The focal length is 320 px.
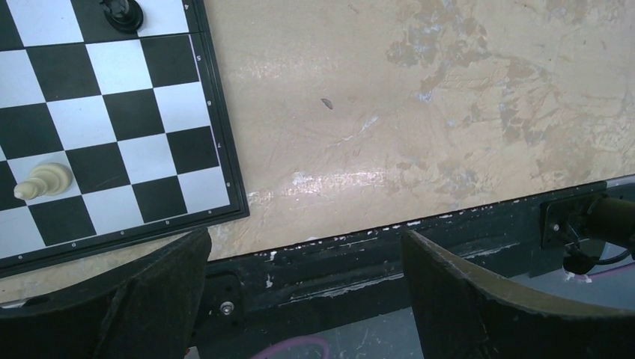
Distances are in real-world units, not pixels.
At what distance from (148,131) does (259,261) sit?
16.0cm

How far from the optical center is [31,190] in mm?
205

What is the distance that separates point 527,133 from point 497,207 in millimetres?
102

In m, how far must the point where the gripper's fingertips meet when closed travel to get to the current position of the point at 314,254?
0.20

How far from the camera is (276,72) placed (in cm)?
29.4

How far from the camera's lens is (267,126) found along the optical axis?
0.992 ft

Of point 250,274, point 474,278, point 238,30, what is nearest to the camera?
point 474,278

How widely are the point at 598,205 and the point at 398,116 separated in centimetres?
34.1

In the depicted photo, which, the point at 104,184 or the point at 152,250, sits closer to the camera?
the point at 104,184

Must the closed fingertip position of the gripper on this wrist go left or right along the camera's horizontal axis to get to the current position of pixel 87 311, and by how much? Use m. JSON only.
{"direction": "left", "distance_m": 0.042}

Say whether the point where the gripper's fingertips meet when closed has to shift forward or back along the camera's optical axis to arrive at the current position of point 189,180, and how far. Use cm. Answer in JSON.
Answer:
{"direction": "forward", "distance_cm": 12.3}

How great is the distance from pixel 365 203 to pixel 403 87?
130mm

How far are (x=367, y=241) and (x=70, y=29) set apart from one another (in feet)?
1.05

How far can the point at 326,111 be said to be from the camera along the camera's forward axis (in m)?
0.32

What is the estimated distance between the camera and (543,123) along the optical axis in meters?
0.41

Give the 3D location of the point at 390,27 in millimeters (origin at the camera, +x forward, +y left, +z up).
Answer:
(318, -67, 154)

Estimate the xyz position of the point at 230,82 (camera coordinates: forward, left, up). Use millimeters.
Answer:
(283, 82, 88)

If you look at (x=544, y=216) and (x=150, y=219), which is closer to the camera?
(x=150, y=219)

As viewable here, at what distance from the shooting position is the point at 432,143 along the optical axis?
36.5cm

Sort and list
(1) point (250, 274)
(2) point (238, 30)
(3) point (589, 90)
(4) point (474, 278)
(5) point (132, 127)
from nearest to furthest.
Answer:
(4) point (474, 278), (5) point (132, 127), (2) point (238, 30), (1) point (250, 274), (3) point (589, 90)

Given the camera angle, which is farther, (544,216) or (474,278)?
(544,216)

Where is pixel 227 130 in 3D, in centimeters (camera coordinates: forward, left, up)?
(27.3, 8.1, 4.4)

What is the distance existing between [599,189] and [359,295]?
0.40 meters

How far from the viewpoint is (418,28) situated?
1.075 ft

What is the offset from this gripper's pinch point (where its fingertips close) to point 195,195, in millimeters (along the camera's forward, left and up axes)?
(128, 102, 13)

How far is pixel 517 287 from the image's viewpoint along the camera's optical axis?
0.08 metres

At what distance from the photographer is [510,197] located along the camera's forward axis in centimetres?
42.3
